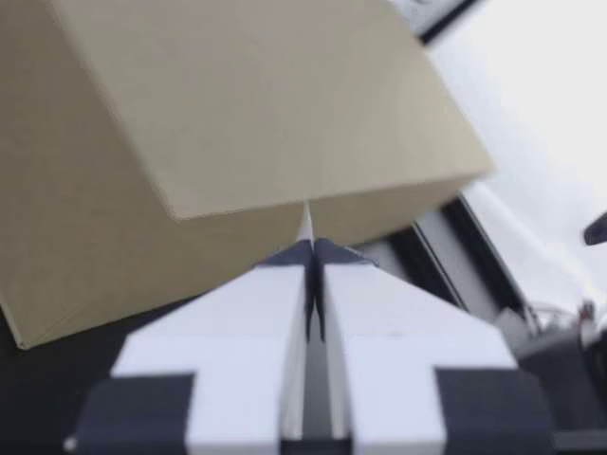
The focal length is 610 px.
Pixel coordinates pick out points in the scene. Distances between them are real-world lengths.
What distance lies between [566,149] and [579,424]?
393 millimetres

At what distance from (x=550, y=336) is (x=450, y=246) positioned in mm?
148

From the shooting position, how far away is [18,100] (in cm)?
26.1

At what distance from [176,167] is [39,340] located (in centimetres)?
11.6

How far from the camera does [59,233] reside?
25.4 centimetres

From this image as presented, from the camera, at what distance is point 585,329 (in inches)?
22.29

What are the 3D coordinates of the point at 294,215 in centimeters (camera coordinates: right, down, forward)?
(-1.4, -0.4, 30.1)

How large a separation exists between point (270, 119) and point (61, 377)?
16.0 centimetres

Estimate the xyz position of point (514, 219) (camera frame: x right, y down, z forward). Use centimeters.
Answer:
(27.2, -0.7, 85.6)

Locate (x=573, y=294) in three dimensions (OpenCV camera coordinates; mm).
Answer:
(350, 98, 844)

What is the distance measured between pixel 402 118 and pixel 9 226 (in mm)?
262

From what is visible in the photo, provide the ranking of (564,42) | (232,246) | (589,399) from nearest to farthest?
(232,246), (589,399), (564,42)

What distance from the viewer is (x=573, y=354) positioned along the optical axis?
541 millimetres

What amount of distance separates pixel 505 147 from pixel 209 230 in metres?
0.64

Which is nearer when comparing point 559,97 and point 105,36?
point 105,36

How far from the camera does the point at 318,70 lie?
1.229 feet

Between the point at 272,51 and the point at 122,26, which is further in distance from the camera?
the point at 272,51

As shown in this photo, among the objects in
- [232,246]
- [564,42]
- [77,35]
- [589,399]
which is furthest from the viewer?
[564,42]

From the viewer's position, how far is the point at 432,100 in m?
0.49

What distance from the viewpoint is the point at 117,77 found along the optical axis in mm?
239

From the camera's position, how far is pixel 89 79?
0.765ft

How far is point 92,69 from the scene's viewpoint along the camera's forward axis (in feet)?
0.77

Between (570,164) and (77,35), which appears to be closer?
(77,35)
